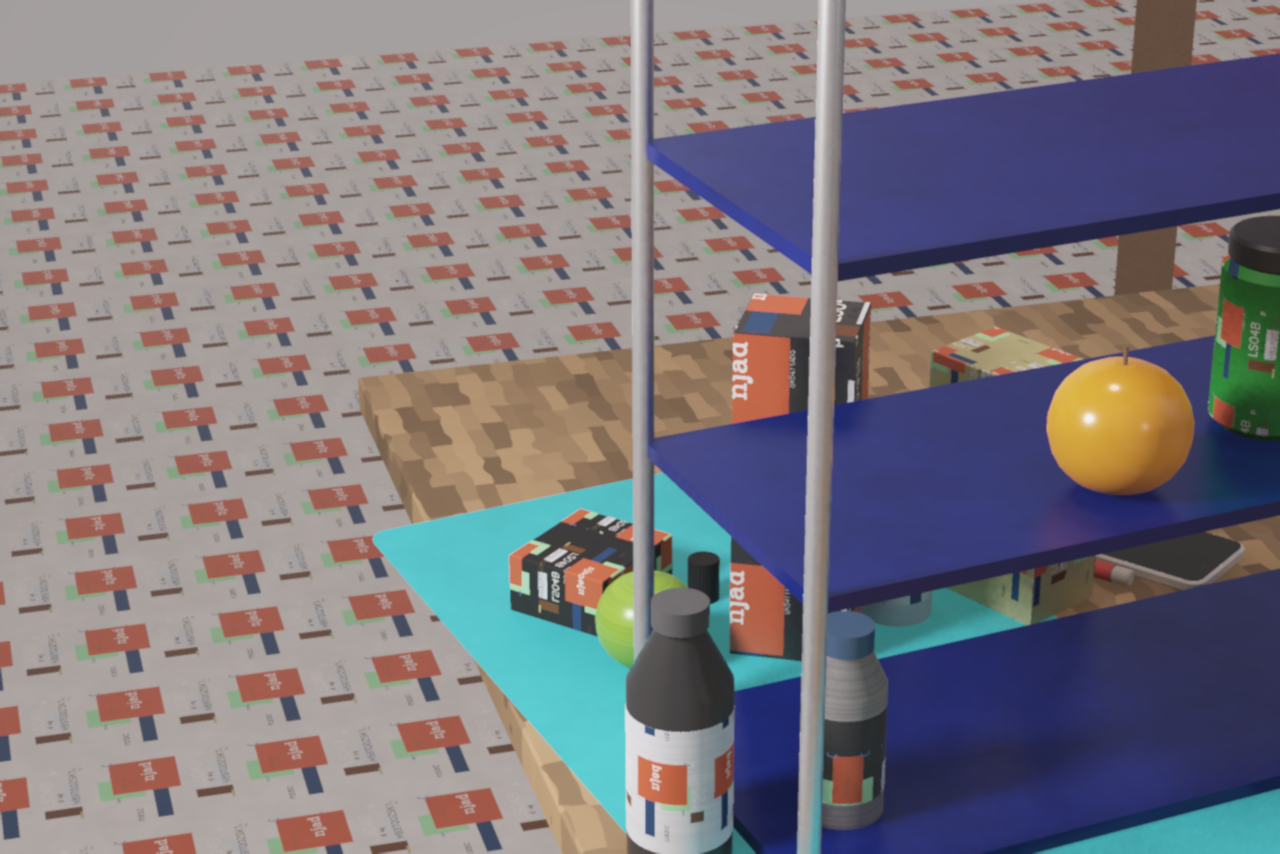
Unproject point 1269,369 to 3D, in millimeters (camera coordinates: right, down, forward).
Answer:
(340, -31, 1396)

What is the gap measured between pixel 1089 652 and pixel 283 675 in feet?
6.266

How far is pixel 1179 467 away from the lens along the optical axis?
1.342 m

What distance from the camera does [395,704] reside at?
324.3 centimetres

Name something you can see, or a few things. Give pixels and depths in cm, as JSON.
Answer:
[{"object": "box", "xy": [577, 568], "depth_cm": 159.1}, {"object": "cap", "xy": [704, 574], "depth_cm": 162.2}]

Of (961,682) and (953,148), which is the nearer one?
(953,148)

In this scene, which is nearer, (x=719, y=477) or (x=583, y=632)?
(x=719, y=477)

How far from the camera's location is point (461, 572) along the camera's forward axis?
5.491 ft

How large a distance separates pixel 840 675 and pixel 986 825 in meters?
0.121

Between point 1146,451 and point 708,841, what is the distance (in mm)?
303

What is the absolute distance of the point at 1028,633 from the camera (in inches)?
62.10

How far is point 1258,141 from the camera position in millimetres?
1348

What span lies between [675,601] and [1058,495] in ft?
0.697

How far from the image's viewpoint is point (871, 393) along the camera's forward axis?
194.3cm

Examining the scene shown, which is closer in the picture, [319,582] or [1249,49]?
[319,582]

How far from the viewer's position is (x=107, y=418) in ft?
13.329

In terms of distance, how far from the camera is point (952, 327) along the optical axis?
6.775ft

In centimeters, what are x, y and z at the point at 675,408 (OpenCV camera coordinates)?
(2.6, -1.4, 191.8)
